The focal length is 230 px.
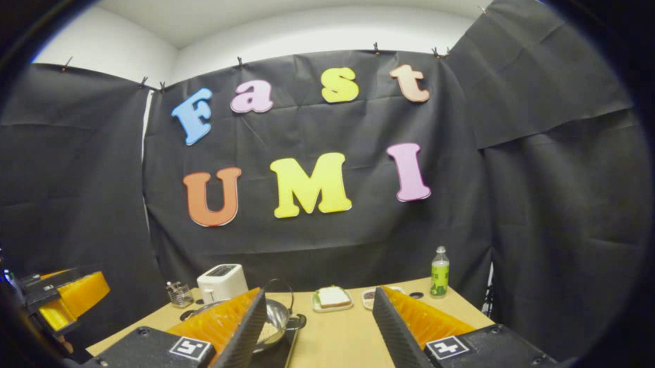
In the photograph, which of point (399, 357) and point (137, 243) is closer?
point (399, 357)

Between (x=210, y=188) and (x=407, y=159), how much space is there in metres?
0.974

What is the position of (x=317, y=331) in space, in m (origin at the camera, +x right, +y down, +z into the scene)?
(-0.023, 0.488, 0.529)

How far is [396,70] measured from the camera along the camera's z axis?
1121mm

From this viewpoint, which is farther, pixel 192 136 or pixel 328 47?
pixel 328 47

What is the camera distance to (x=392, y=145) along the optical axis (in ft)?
3.468

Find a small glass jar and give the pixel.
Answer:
(178, 294)

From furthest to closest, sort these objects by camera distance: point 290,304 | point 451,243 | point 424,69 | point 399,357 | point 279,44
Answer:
point 279,44 → point 424,69 → point 451,243 → point 290,304 → point 399,357

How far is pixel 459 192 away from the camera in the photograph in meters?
0.974

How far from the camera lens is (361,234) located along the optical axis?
100.5 cm

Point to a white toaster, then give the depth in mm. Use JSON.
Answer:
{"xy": [221, 281], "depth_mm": 639}

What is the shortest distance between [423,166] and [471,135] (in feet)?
1.221

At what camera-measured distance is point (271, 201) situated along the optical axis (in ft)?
3.436

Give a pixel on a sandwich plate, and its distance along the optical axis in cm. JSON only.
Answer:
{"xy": [333, 299], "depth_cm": 70.7}

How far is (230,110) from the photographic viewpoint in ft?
3.650

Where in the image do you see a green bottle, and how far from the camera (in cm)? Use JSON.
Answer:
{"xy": [440, 273], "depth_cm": 62.2}

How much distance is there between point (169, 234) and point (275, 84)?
109.0 cm

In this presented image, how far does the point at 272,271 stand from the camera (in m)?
0.976

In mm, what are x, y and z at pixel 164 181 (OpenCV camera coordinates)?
(-874, -38, 983)

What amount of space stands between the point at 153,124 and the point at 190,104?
0.285 m

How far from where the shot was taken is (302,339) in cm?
48.1
